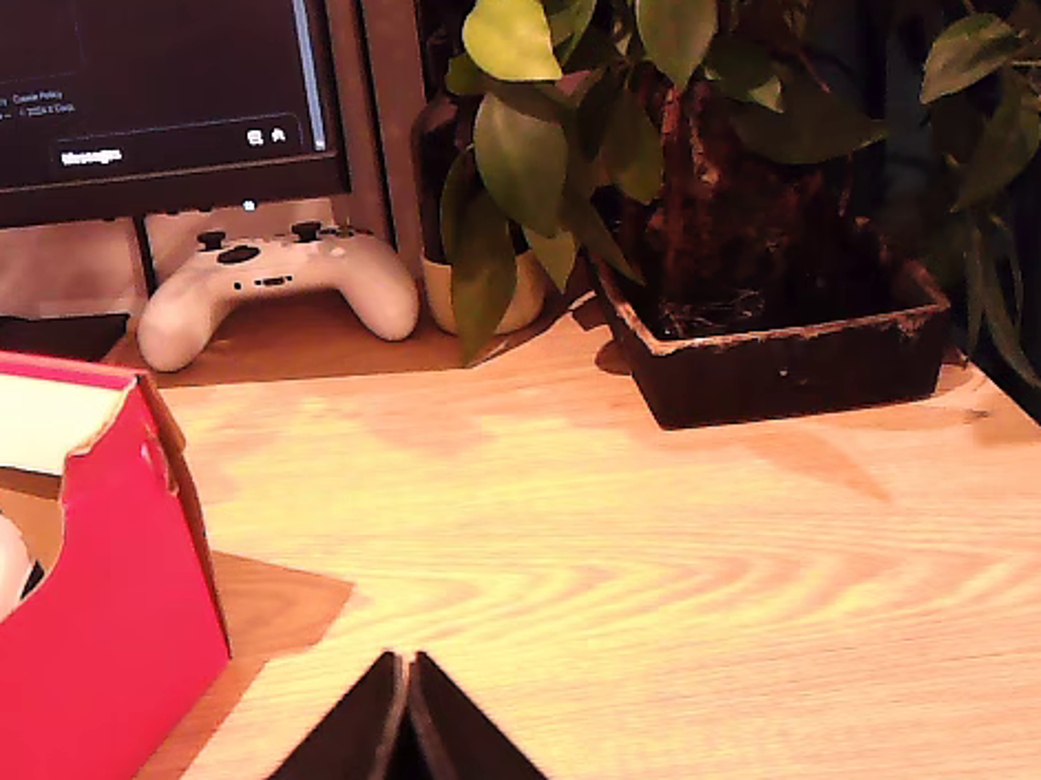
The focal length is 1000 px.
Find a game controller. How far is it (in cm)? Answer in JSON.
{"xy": [314, 259], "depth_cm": 56.5}
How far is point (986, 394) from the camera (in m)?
0.426
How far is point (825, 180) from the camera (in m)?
0.452
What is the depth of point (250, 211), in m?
0.597
